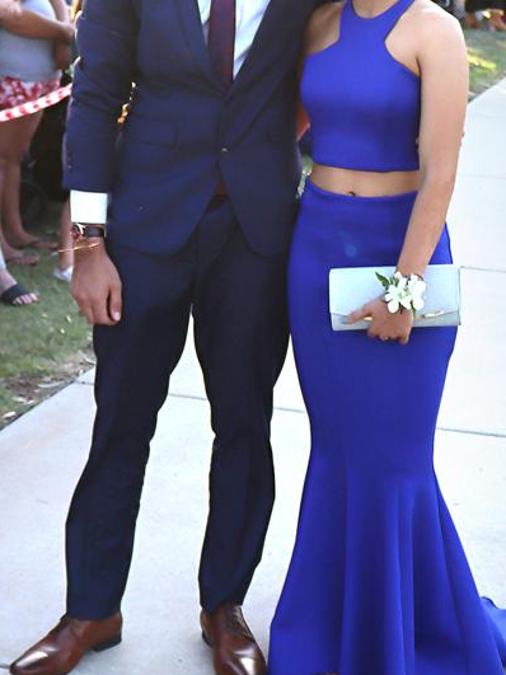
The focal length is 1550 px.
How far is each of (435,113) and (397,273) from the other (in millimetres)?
356

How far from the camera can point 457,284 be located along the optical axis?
3.42 meters

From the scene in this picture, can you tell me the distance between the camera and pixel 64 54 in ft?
24.7

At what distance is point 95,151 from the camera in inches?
137

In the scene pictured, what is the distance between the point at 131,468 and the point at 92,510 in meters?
0.14

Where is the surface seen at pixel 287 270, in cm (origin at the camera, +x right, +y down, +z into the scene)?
(8, -16, 360)

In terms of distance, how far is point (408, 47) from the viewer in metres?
3.34

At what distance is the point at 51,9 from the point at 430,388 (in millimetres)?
4495

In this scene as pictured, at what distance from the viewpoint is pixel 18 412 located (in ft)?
18.4

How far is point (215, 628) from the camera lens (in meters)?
3.82

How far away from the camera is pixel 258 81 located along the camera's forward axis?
3462 mm

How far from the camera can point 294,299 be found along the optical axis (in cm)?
357

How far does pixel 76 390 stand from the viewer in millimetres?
5840

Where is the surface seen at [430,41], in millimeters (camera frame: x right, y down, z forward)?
(381, -637, 3321)

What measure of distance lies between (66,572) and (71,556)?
0.18m

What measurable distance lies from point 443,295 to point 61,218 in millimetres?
4688

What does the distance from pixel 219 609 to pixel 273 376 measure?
59 centimetres

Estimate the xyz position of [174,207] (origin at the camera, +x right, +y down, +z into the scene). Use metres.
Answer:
(-0.17, -0.29, 3.48)
